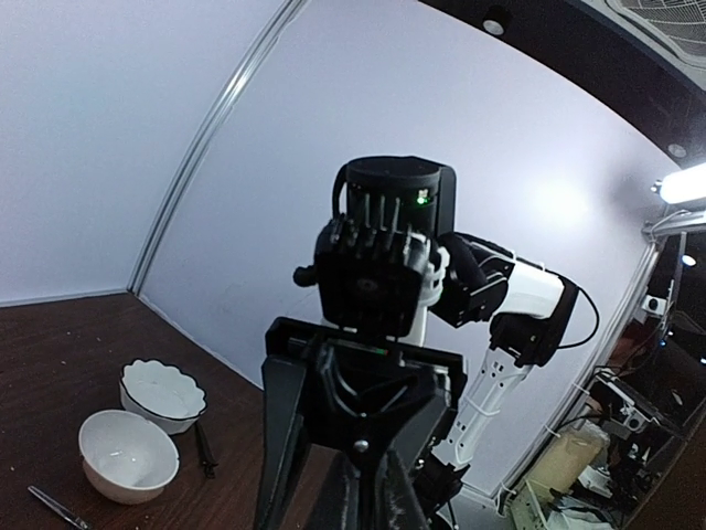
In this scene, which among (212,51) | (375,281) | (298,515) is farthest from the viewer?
(212,51)

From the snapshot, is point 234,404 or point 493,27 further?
point 493,27

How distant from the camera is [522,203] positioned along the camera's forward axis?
0.701 metres

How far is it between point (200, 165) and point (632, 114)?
8.365 feet

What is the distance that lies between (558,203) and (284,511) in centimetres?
75.2

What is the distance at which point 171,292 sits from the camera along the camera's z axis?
0.828m

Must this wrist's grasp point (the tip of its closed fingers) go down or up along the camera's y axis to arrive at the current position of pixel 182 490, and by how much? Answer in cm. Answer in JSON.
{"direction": "down", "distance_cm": 21.4}

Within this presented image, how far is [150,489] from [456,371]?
32.5 centimetres

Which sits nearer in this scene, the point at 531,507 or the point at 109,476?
the point at 109,476

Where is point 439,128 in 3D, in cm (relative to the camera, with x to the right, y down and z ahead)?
(16.0, -30.6, 72.3)

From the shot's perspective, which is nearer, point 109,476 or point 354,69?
point 109,476

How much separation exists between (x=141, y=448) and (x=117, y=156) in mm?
526

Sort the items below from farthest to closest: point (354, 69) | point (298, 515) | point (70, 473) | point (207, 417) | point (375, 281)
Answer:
point (354, 69) > point (207, 417) > point (298, 515) > point (70, 473) > point (375, 281)

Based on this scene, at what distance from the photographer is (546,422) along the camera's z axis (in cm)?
70.7

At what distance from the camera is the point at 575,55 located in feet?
6.130

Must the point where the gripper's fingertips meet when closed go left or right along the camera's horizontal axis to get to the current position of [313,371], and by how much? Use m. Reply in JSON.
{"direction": "left", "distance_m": 0.023}

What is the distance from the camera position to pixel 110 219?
0.645m

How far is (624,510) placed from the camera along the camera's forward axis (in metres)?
2.133

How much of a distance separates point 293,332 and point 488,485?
779mm

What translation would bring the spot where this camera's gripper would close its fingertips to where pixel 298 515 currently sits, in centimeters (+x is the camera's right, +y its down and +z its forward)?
(-9.1, 28.2, 35.0)

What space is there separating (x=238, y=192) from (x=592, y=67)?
7.832 ft

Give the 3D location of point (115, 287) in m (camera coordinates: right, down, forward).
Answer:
(-0.587, 0.028, 0.751)

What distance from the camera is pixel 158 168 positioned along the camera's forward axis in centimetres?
71.2

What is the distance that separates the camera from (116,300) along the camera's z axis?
697 mm

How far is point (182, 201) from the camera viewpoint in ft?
2.683

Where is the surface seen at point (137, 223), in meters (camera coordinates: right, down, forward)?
(-0.512, -0.119, 0.735)

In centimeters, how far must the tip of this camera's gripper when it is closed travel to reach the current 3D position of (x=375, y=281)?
6.0
